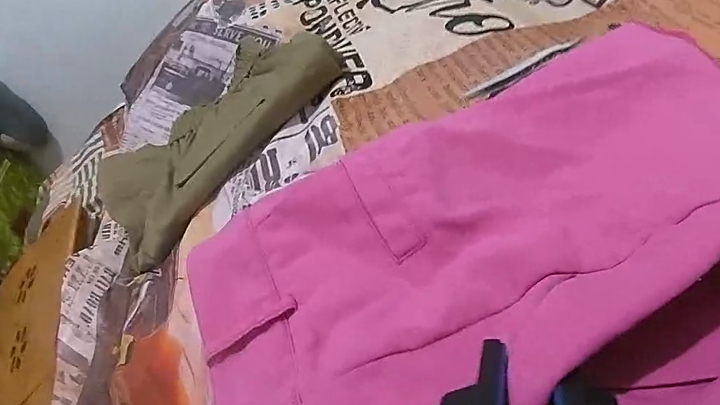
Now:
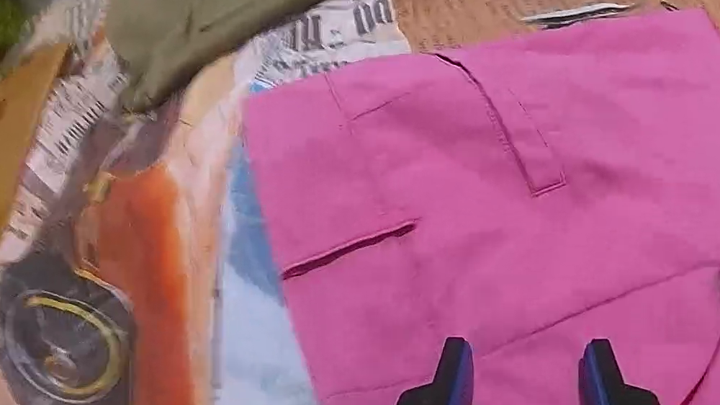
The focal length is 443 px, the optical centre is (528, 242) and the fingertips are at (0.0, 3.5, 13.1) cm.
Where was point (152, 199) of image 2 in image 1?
[163, 358]
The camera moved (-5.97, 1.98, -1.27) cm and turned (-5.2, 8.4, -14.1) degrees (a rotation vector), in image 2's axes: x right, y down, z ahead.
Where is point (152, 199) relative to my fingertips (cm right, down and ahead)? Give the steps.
In image 1: (163, 358)
Lens distortion: too large to triangulate
Estimated depth ≈ 19.4 cm
Right of the camera ≈ -22.7 cm
Down from the camera ≈ -2.5 cm
From the fingertips = (right, down, depth) − fingertips = (-22.7, -2.5, 19.4) − (0.0, 3.5, 13.1) = (-22.7, -6.0, 6.3) cm
If I closed now, would that point be between the fingertips? no
